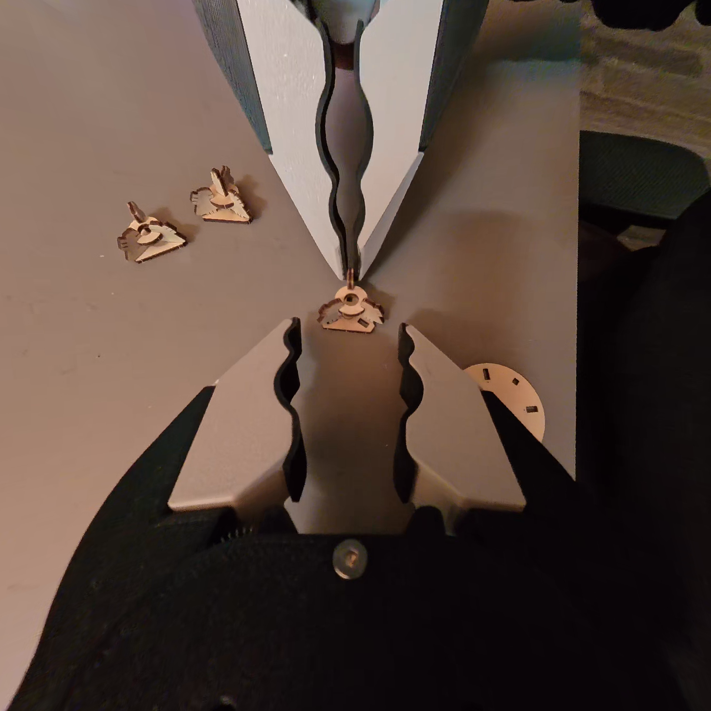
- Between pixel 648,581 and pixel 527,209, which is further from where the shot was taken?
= pixel 527,209
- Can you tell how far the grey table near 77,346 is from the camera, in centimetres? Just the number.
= 15.3
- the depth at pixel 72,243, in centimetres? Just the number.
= 16.9
